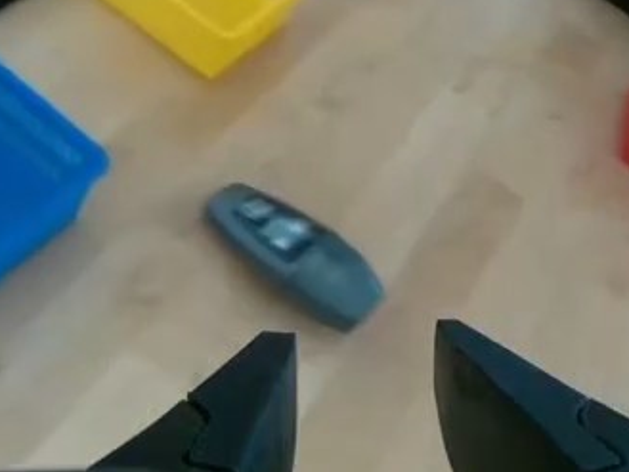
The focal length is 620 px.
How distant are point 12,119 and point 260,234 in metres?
0.145

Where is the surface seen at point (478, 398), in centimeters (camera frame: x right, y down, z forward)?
(2.2, 2.2, 8.4)

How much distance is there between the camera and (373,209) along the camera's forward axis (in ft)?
1.322

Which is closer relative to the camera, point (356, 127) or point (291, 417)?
point (291, 417)

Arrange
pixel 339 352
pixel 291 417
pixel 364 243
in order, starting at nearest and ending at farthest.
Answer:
1. pixel 291 417
2. pixel 339 352
3. pixel 364 243

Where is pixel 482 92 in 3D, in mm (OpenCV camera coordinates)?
(131, -112, 484)

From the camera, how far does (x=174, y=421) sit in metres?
0.069

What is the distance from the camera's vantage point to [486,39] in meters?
0.515

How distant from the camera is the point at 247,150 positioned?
0.396 meters

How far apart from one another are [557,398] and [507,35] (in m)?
0.508

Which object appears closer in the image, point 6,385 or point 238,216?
point 6,385

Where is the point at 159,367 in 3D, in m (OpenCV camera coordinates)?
(-0.080, 0.068, 0.318)

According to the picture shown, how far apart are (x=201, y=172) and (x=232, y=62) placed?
8.6 cm

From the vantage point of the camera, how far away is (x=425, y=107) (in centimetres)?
45.9

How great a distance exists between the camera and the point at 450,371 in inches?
3.74

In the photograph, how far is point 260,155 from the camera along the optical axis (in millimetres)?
397

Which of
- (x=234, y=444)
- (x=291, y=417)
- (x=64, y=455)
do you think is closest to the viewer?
(x=234, y=444)

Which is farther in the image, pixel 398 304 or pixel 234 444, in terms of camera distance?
pixel 398 304

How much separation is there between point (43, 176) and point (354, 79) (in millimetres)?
227

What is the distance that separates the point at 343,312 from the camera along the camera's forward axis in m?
0.324

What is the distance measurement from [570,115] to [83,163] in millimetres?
381

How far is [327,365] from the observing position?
344 mm

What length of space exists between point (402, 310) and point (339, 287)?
0.066 metres
